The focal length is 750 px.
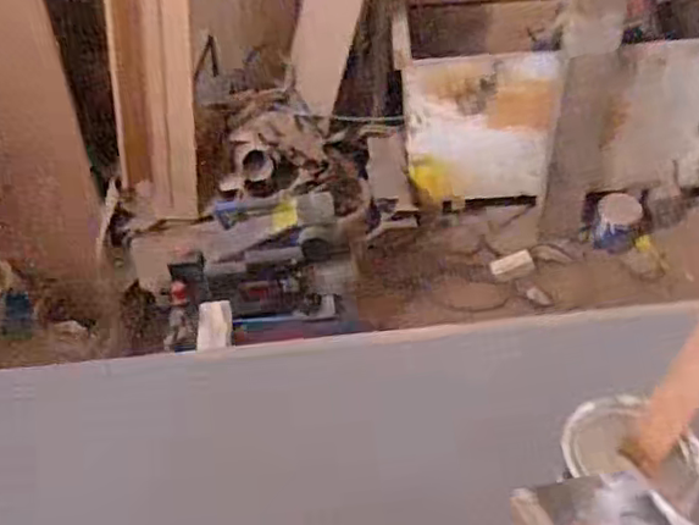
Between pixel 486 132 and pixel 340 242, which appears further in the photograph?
pixel 486 132

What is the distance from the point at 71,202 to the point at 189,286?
1.680ft

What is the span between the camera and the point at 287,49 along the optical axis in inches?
76.49

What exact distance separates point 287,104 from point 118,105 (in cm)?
41.9

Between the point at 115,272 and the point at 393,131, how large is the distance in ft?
2.74

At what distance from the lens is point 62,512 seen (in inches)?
36.66

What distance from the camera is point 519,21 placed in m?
2.14

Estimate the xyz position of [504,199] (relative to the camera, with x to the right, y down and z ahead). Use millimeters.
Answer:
(428, -174, 2068)

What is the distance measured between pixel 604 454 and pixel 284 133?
1.40 m

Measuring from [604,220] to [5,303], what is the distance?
5.293 feet

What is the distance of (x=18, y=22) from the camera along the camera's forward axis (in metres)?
1.74

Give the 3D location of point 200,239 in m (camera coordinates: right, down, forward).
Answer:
(-0.351, -0.053, 1.778)

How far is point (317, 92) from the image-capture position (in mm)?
1976

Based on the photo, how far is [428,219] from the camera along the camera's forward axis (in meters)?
2.04

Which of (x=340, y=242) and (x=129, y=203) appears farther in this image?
(x=129, y=203)

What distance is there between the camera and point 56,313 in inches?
78.67

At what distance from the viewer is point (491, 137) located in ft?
6.30

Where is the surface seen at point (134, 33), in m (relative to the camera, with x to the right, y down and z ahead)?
(-0.481, -0.513, 1.694)

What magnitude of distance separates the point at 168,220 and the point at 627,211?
1.22 m

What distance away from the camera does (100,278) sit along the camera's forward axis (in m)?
2.02
